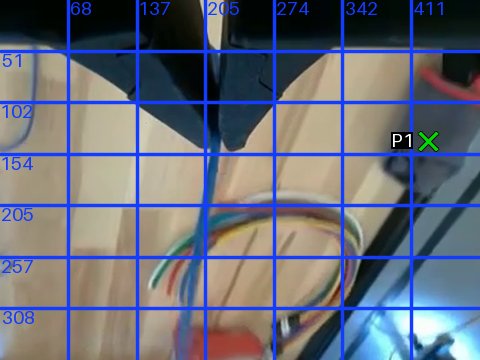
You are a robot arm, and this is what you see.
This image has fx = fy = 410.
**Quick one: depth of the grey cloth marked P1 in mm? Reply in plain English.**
From the look of it, the grey cloth marked P1 is 353 millimetres from the camera.

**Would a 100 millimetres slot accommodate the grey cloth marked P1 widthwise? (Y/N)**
Y.

